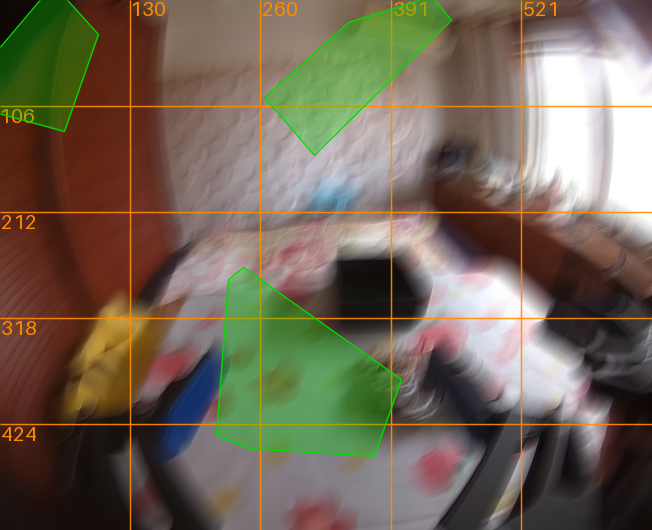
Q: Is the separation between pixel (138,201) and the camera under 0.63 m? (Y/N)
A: N
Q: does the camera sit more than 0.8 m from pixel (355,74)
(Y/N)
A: Y
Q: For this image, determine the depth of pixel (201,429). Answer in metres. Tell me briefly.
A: 0.20 m, roughly.
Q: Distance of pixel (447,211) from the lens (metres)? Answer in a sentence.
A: That's 1.93 m.
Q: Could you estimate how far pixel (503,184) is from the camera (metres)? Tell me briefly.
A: Roughly 1.40 m from the viewpoint.
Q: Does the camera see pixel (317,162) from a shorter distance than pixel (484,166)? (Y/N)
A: N
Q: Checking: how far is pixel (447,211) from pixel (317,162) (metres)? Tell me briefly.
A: About 1.19 m, straight-line.
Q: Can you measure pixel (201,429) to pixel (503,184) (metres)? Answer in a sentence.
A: The distance is about 2.05 m.
